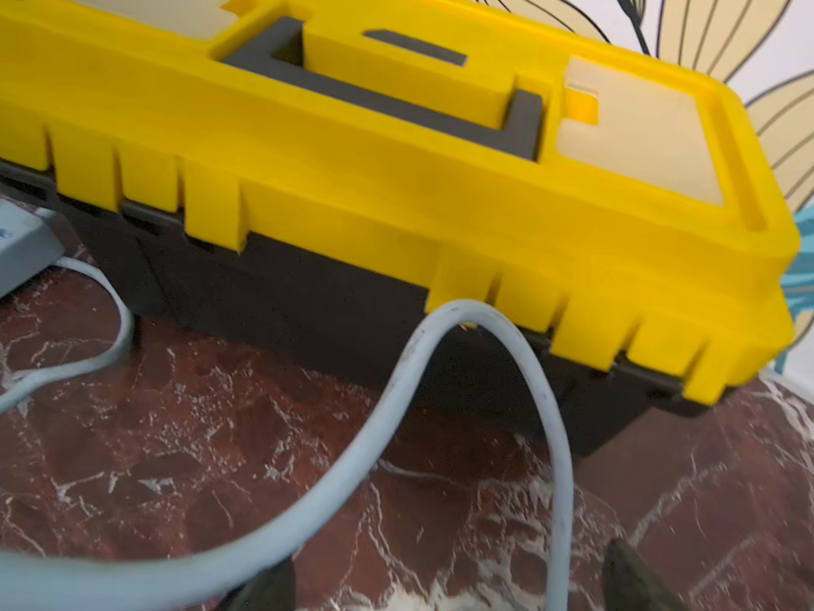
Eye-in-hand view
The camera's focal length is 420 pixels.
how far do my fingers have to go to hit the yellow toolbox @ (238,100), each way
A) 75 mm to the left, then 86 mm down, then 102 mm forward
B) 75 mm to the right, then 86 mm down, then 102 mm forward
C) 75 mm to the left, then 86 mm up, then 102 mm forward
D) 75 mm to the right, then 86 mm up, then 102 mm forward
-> C) 75 mm to the left, then 86 mm up, then 102 mm forward
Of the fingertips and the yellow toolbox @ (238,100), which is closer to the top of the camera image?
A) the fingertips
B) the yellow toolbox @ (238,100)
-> B) the yellow toolbox @ (238,100)
